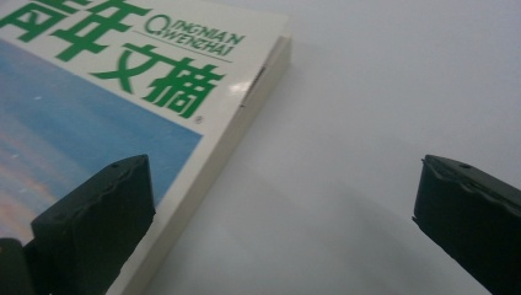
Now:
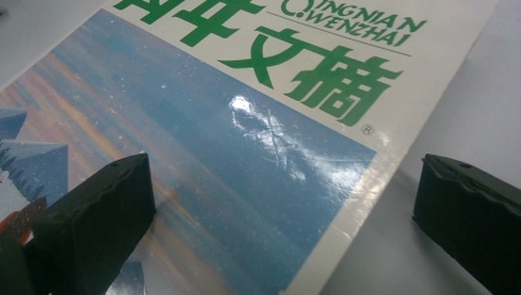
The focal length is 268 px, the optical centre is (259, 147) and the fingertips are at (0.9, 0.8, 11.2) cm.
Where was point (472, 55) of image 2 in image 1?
[294, 61]
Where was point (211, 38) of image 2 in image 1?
[84, 54]
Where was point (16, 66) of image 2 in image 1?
out of view
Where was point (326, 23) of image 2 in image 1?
[177, 39]
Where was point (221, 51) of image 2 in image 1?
[92, 64]
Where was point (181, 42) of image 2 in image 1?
[55, 58]
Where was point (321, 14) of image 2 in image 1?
[174, 32]
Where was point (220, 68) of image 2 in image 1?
[90, 79]
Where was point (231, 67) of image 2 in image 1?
[99, 78]
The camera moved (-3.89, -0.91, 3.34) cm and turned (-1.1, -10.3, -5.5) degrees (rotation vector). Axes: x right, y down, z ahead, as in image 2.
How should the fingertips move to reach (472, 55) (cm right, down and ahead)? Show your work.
In image 1: (294, 61)
Lens distortion: small
Without the rotation = (294, 61) rotated by (1.1, 10.3, 5.5) degrees = (354, 58)
Parallax in x = 354 - 472 = -118 px
Pixels from centre = 354 - 259 = 95 px
Depth = (focal length * move right - pixels from centre * move ahead) / parallax = (268 * (-3.89) - 95 * 3.34) / (-118) = (-1042.52 - 317.3) / (-118) = -1359.82 / (-118) = 11.5 cm
Right of the camera ~ 9.3 cm
Down from the camera ~ -4.0 cm
Offset = (right, down, depth) - fingertips = (9.3, -4.0, 11.5) - (0.9, 0.8, 11.2) = (8.4, -4.8, 0.3) cm
Is that point where the fingertips would close? no
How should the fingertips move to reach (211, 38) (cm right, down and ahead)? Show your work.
In image 1: (84, 54)
Lens distortion: small
Without the rotation = (84, 54) rotated by (1.1, 10.3, 5.5) degrees = (154, 44)
Parallax in x = 154 - 211 = -57 px
Pixels from centre = 154 - 259 = -105 px
Depth = (focal length * move right - pixels from centre * move ahead) / parallax = (268 * (-3.89) - (-105) * 3.34) / (-57) = (-1042.52 - (-350.7)) / (-57) = -691.82 / (-57) = 12.1 cm
Right of the camera = (x - centre x) * depth / focal length = (211 - 259) * 12.1 / 268 = -2.2 cm
Down from the camera = (y - centre y) * depth / focal length = (38 - 147) * 12.1 / 268 = -4.9 cm
Offset = (right, down, depth) - fingertips = (-2.2, -4.9, 12.1) - (0.9, 0.8, 11.2) = (-3.1, -5.7, 0.9) cm
Is that point where the fingertips would close? no
